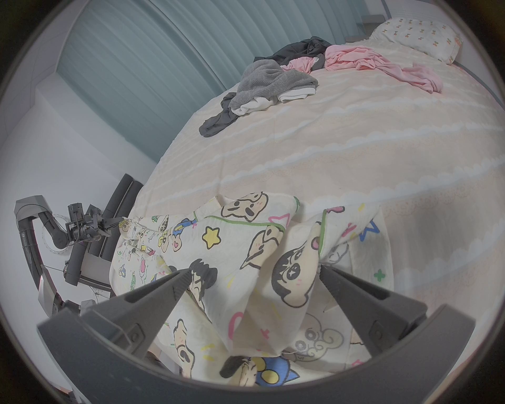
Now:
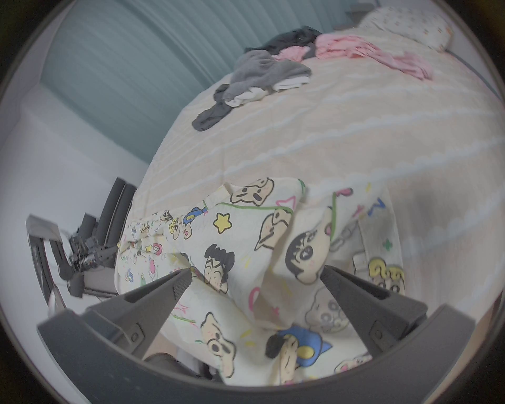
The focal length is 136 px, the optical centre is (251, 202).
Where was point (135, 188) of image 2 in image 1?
[141, 185]
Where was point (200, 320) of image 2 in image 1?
[173, 325]
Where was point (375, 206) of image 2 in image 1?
[368, 229]
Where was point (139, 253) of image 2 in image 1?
[133, 251]
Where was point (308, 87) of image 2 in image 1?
[313, 99]
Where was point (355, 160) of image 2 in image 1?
[353, 177]
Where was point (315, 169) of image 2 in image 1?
[310, 184]
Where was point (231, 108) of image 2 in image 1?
[237, 116]
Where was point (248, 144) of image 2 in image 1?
[248, 154]
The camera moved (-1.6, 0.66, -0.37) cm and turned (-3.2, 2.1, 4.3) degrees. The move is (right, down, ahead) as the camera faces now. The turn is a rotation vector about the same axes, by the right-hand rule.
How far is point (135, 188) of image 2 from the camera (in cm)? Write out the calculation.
Match in image 1: (141, 185)
Lens distortion: too large to triangulate
Estimated depth ≈ 165.2 cm
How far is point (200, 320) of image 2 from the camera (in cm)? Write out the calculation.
Match in image 1: (173, 325)
Lens distortion: too large to triangulate
Estimated depth ≈ 8.6 cm
